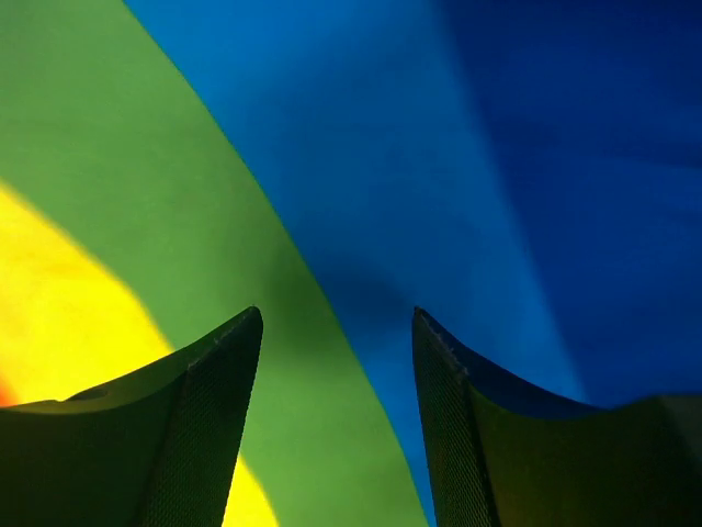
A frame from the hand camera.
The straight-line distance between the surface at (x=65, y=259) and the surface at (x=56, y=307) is 2.3 cm.
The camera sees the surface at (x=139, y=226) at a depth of 15.8 cm.
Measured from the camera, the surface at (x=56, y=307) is 17.1 cm away.
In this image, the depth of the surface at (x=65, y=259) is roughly 16.3 cm.
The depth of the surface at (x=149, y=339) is 17.7 cm.
